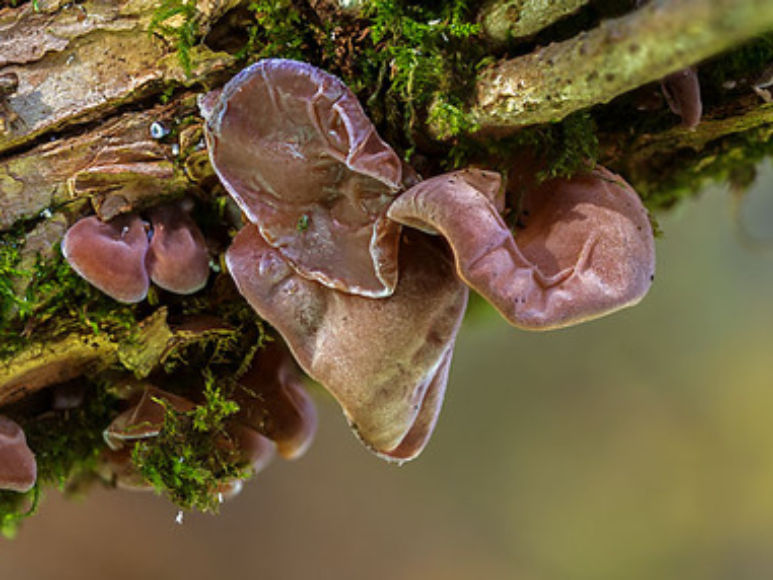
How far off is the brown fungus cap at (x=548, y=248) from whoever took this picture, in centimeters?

Estimated at 19.3 centimeters.

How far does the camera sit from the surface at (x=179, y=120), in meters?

Somewhere near 0.211 meters.

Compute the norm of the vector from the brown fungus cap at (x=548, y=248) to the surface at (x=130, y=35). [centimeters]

Roughly 7.9 centimeters in a straight line.

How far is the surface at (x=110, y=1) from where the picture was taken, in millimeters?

I'd say 210 millimeters.

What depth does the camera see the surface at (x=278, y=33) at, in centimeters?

Estimated at 20.5 centimeters.

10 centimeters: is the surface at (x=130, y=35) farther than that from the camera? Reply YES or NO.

YES.

